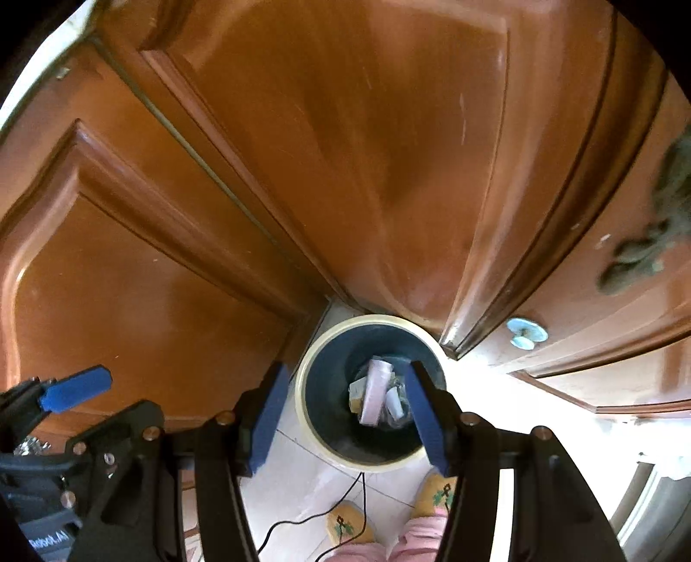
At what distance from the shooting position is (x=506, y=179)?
79 mm

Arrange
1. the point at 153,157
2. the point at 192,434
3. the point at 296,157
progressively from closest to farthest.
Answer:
the point at 192,434
the point at 296,157
the point at 153,157

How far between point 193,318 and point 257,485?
535 millimetres

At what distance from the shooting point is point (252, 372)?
482 millimetres

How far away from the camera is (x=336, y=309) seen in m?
0.63

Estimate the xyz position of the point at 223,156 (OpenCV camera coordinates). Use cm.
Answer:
(-10.5, -11.9, 18.6)

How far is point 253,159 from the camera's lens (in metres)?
0.17

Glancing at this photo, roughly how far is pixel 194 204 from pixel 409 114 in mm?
252

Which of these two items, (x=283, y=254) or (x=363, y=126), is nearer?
(x=363, y=126)

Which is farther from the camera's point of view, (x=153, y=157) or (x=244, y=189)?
(x=244, y=189)

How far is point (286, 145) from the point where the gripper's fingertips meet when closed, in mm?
131

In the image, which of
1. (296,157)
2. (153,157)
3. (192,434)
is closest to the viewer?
(192,434)

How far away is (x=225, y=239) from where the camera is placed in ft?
1.00

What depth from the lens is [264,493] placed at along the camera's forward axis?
21.22 inches

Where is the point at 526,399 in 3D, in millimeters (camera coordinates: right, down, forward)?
(394, 225, 451)

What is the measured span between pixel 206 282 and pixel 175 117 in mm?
211

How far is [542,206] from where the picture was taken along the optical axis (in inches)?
3.02

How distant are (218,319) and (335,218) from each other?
0.25 meters

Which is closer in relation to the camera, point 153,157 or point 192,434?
point 192,434

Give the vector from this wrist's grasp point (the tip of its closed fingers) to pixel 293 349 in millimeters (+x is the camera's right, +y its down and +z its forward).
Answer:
(-118, 79, 441)

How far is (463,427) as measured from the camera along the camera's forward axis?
7.1 cm

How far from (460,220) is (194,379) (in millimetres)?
398

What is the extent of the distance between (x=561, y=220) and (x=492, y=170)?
0.113ft

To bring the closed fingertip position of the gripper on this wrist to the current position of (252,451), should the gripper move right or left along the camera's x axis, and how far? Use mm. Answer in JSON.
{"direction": "left", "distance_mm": 31}

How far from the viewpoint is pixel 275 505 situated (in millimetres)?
520

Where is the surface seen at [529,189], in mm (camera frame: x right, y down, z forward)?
(68, -39, 75)

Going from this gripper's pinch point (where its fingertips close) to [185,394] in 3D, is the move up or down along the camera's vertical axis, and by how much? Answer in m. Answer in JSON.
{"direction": "down", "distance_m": 0.113}
